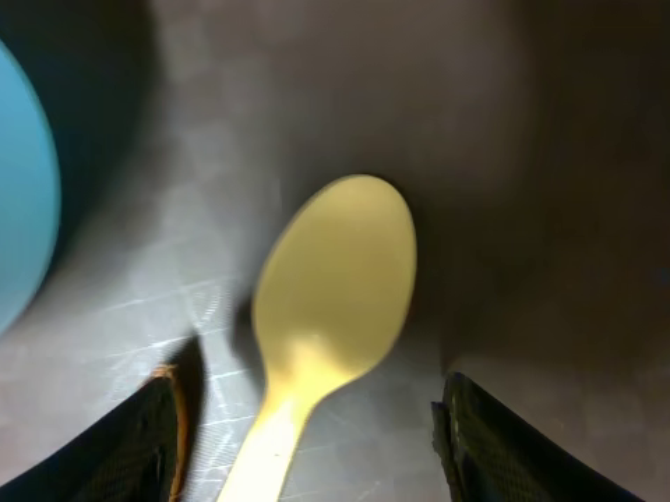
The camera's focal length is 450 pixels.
Q: tcp to the pale yellow spoon at (334, 292) along the approach axis, how far
A: Something like 19mm.
Q: What left/right and up/down correction puts the pale yellow spoon at (334, 292) dead ahead of the jaws?
A: Move 8mm to the right and 19mm up.
